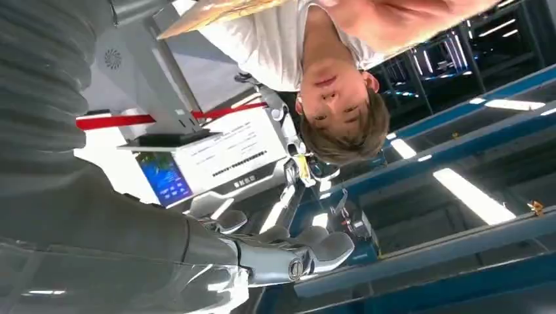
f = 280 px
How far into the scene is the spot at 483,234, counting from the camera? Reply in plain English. Seen from the camera, the spot at 483,234 lies at a depth of 2.07 meters.
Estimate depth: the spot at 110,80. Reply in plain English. The camera sees the spot at 110,80 at a depth of 1.36 meters.
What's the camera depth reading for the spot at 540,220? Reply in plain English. In this image, the depth of the spot at 540,220 is roughly 1.97 meters.
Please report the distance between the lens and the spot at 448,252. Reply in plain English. Relative to the camera, the spot at 448,252 sits at a depth of 2.14 meters.
